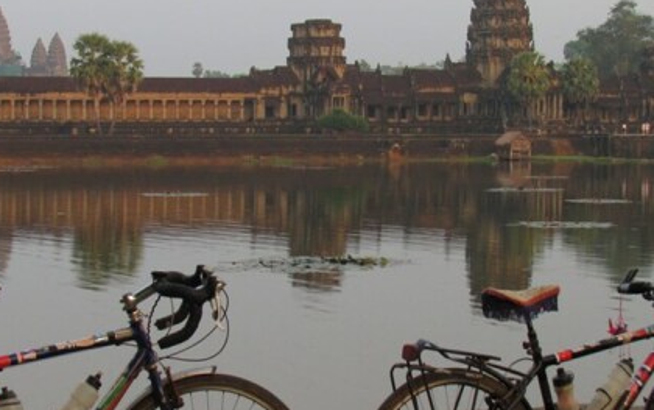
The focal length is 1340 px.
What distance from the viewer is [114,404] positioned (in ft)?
14.6

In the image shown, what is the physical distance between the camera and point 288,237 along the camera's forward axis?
28187mm

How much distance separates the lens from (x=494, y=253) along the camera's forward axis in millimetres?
25289

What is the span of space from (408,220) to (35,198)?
1323 cm

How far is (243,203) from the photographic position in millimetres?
39099

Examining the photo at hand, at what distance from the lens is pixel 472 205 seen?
38.9 meters

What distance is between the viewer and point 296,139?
79496 mm

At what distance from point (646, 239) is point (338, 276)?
29.9ft

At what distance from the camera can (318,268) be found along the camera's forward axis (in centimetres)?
2220

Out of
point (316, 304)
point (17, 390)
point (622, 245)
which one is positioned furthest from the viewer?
point (622, 245)

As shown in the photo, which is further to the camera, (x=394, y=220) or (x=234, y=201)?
(x=234, y=201)

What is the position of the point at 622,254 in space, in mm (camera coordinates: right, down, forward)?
(5431, 918, 24714)

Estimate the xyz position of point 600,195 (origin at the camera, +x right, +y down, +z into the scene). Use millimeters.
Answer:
(8975, -305, 44121)

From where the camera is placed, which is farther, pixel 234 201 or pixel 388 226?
pixel 234 201

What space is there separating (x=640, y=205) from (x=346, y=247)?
49.4 feet

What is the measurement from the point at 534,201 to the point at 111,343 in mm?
36757

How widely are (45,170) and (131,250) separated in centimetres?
3916

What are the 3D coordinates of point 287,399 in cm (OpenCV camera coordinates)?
(-36, 174, 1196)

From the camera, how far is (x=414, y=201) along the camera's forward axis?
1588 inches

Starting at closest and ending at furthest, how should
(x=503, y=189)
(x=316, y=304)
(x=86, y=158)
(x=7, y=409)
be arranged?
(x=7, y=409) < (x=316, y=304) < (x=503, y=189) < (x=86, y=158)

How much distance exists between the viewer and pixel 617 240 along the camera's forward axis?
89.8 feet

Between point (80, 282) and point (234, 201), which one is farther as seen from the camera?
point (234, 201)

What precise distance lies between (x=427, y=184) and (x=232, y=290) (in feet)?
104
